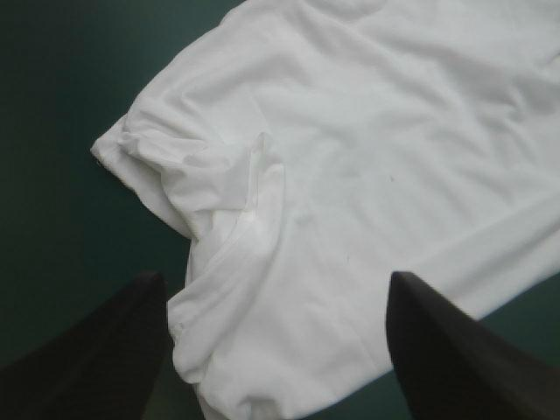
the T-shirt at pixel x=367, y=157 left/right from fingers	6.8 centimeters to the right.
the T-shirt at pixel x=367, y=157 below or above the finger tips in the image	Above.
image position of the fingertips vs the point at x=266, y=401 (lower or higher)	Higher.
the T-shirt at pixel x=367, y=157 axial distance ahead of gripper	20.5 centimeters.
